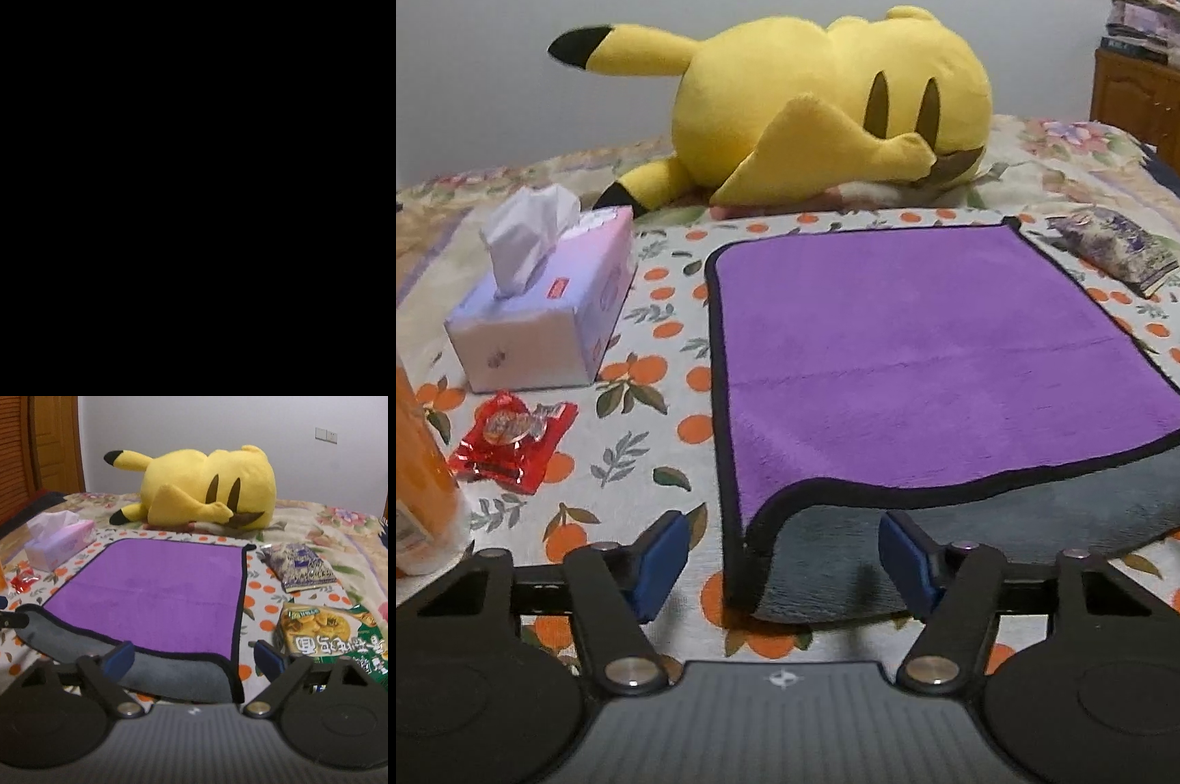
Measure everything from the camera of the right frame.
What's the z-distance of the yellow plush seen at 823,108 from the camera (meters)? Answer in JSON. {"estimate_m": 0.419}
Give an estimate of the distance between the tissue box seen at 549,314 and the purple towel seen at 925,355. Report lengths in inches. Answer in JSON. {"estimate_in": 8.7}
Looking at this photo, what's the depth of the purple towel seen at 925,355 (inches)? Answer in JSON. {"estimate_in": 11.8}
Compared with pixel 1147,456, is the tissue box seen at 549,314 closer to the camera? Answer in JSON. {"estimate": false}
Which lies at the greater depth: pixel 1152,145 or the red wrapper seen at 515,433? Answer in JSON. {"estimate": "pixel 1152,145"}
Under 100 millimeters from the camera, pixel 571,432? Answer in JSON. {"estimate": false}
